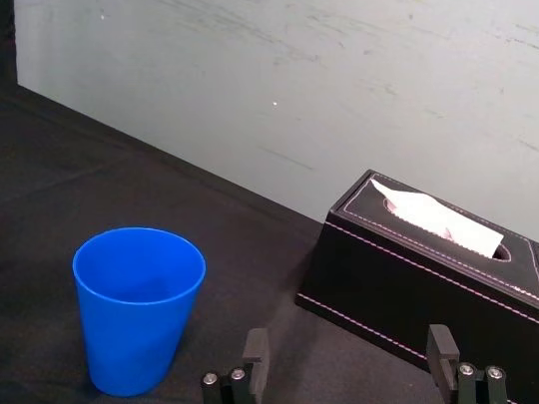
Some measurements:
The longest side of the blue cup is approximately 93 mm.
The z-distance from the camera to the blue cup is 241 mm.
